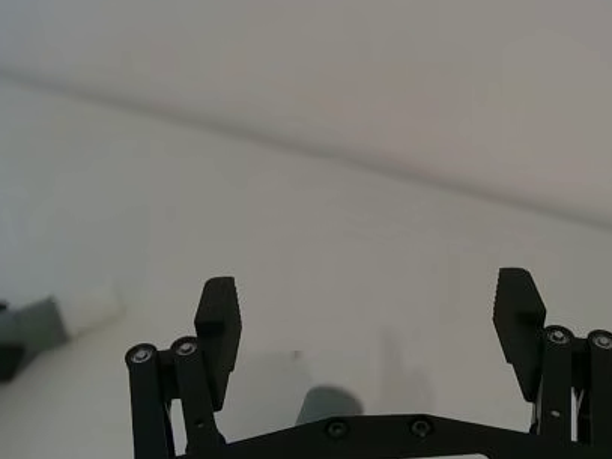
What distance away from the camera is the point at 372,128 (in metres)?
0.408

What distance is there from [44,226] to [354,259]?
19.5 centimetres

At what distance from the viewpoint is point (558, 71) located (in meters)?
0.340

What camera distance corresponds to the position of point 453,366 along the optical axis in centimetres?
29.7

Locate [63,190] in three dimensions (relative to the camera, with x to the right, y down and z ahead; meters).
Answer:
(-0.163, -0.026, 0.410)

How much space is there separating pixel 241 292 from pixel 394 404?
10.7cm

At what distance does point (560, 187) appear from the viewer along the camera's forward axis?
0.383 m

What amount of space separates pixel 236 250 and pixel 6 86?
28.7 cm

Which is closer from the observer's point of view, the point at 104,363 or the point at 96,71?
the point at 104,363

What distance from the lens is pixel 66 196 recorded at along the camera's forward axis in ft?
1.325

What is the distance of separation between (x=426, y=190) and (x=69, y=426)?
0.873 ft

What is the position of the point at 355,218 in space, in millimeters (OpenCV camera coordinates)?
(33, -7, 392)

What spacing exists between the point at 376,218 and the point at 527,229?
0.102 metres

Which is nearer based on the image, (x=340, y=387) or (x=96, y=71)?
(x=340, y=387)

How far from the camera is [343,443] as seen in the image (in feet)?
0.367

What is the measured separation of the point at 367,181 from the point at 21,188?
0.235m

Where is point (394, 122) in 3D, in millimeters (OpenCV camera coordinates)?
(61, -73, 399)

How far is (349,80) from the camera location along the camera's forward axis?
392 millimetres

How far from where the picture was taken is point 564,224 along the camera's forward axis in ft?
1.290

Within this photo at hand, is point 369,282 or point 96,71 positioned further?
point 96,71

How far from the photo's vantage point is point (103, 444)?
267 mm
